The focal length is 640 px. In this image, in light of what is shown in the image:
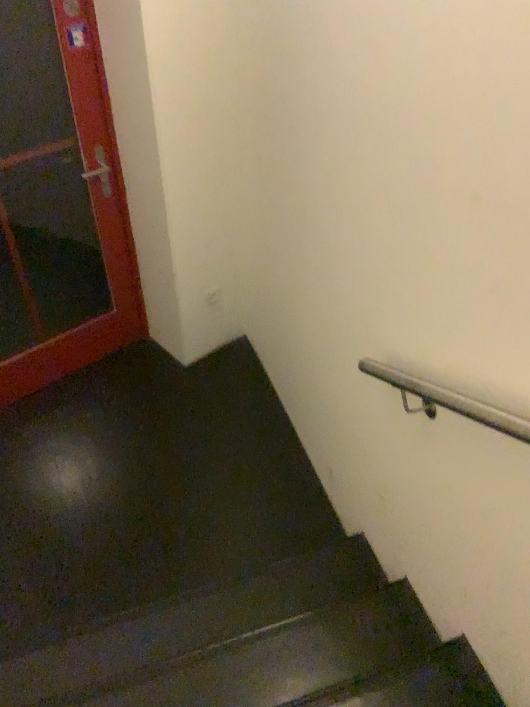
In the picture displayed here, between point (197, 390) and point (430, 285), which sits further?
point (197, 390)

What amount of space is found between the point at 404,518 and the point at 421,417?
44 cm

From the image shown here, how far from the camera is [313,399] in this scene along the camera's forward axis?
98.4 inches

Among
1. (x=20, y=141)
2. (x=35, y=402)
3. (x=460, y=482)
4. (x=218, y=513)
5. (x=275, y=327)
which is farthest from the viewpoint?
(x=20, y=141)

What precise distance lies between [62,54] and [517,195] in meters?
2.01

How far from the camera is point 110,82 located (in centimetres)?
237

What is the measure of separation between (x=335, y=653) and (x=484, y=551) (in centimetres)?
55

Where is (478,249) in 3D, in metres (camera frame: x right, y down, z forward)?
(0.42, -0.20, 1.24)

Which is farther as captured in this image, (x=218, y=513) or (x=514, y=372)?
(x=218, y=513)

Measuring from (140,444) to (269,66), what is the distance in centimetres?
162

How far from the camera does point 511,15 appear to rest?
1.00m

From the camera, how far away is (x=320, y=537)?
238 cm

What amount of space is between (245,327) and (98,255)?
87cm

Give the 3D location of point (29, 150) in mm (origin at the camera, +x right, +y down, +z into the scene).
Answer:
(-953, -821, 2565)

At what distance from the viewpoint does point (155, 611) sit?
83.5 inches

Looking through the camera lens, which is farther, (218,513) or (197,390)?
(197,390)

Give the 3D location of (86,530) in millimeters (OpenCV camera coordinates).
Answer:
(-691, 687, 2498)

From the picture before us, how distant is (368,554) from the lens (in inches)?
88.0

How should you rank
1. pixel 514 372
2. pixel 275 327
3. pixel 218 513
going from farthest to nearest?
1. pixel 275 327
2. pixel 218 513
3. pixel 514 372

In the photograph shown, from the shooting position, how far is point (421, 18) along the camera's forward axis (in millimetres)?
1219

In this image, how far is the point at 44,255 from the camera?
3.78 metres

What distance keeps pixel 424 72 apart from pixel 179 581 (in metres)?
1.80

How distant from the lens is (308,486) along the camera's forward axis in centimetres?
264
